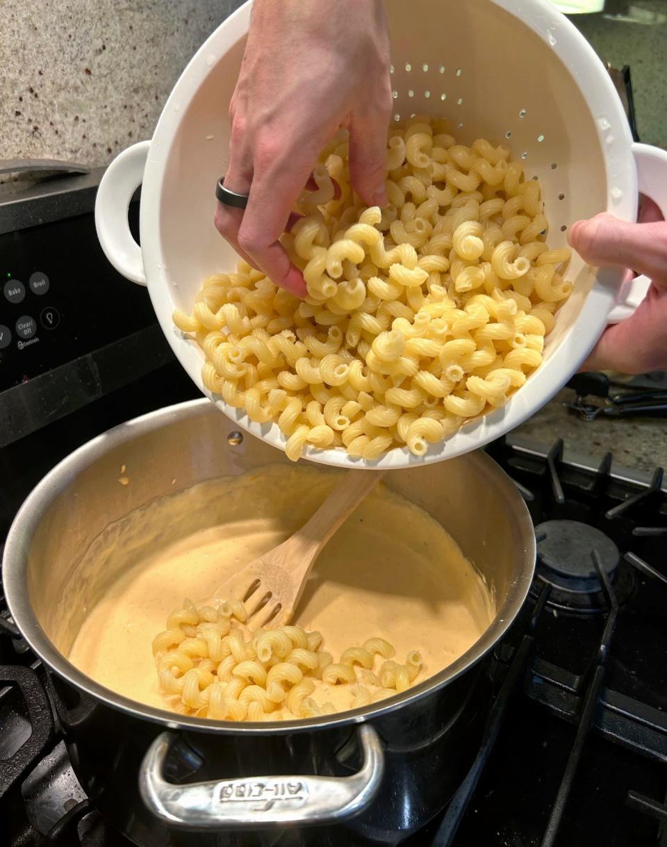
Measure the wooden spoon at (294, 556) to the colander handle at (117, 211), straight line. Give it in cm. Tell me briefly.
Straight line: 25.2 cm.
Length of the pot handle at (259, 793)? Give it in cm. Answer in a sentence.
I'd guess 10.3 cm.
